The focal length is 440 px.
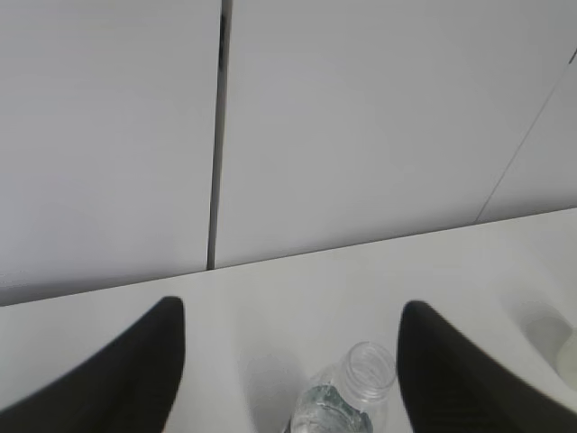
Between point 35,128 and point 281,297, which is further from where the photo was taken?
point 281,297

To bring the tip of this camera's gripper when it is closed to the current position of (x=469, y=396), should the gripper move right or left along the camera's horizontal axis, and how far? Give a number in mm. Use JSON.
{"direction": "right", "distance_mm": 30}

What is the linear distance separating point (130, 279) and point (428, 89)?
0.366 metres

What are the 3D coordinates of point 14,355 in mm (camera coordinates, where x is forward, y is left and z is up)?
(393, 240, -136)

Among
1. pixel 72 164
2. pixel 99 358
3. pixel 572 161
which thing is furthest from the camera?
pixel 572 161

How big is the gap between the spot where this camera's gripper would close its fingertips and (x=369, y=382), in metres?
0.155

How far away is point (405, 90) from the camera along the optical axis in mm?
430

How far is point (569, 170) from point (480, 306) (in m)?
0.292

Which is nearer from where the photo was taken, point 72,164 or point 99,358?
point 99,358

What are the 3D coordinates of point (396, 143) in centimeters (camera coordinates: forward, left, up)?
(47.8, -11.6, 6.2)

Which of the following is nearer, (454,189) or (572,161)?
(454,189)

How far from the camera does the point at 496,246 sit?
1.987ft

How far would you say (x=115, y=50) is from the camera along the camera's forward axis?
1.018 feet

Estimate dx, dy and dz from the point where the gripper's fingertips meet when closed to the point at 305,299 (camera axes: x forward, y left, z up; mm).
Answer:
(368, -16, -76)

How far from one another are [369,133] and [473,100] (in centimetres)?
12.5

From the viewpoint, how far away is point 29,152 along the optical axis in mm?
343

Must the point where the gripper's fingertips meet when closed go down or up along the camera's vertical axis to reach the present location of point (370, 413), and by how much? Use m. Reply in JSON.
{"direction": "down", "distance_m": 0.094}

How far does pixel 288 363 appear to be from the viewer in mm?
428

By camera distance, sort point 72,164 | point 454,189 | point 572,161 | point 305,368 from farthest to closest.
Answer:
point 572,161, point 454,189, point 305,368, point 72,164

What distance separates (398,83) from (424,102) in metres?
0.047

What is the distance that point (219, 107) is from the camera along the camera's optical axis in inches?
14.46

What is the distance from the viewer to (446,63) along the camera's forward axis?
426 mm

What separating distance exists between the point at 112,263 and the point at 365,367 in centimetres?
30.0

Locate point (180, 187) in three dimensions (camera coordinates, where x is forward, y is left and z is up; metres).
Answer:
(0.411, 0.100, 0.013)

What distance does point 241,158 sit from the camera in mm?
410

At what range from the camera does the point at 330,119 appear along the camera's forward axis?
41.9cm

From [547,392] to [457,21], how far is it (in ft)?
1.224
